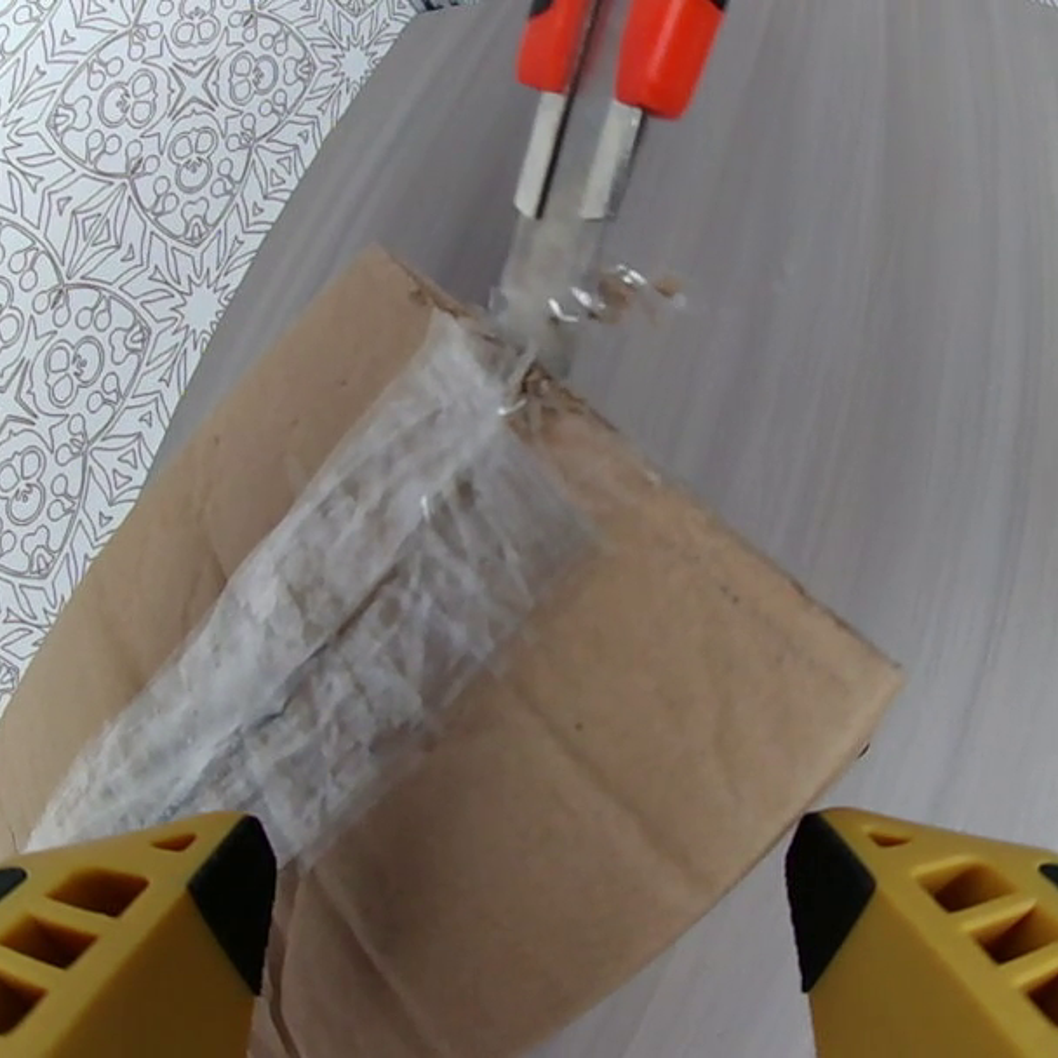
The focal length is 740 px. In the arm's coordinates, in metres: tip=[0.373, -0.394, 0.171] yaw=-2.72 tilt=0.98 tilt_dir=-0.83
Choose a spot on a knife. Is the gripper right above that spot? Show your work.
Knife: pixel (613, 164)
Spot straight below the gripper: (720, 828)
Error right in the image ≈ 0.025 m (measured in the arm's xy plane; from this camera angle, the point appears left of the landing spot)
Error up in the image ≈ 0.091 m
Image right, in the arm's axes = (cos(yaw), sin(yaw)) = (cos(-2.72), sin(-2.72)) = (-0.912, -0.409)
Image up, in the arm's axes = (-sin(yaw), cos(yaw)) = (0.409, -0.912)
Move = error right * image right + error up * image up = 0.025 * (-0.912, -0.409) + 0.091 * (0.409, -0.912) = (0.014, -0.093) m
New position = tip + move = (0.373, -0.394) + (0.014, -0.093) = (0.387, -0.487) m
Length of the move = sqrt(0.014^2 + (-0.093)^2) = 0.094 m
Lined up (within 0.02 m)? 0.094 >= 0.02, so no
